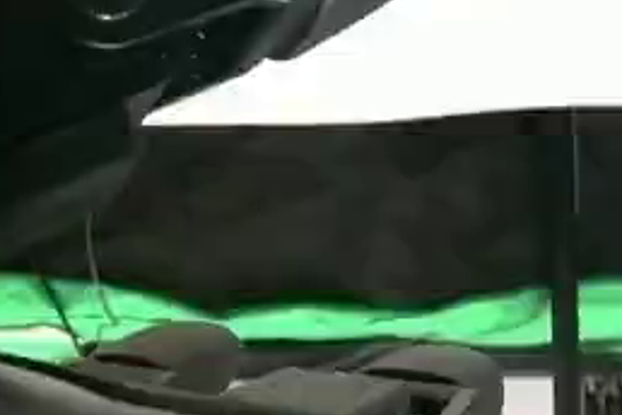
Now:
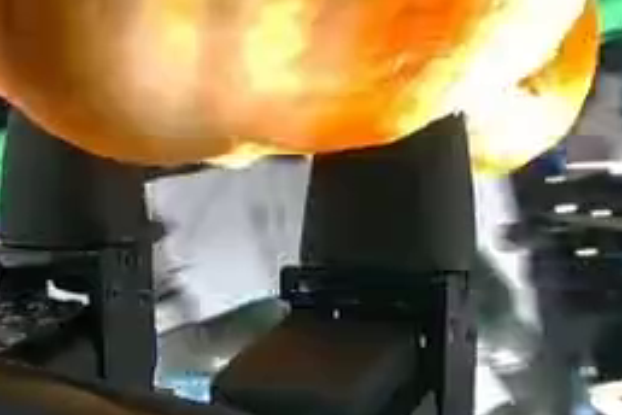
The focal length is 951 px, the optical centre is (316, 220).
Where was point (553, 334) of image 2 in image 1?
out of view
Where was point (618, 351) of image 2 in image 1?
out of view
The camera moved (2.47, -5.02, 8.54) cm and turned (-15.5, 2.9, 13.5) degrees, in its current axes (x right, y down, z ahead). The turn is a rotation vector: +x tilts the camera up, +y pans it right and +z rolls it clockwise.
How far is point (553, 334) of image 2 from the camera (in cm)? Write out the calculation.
In image 1: out of view, so can't triangulate
Depth by eye ≈ 84.0 cm
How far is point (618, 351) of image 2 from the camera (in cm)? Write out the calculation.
In image 1: out of view, so can't triangulate
Depth by eye ≈ 495.4 cm
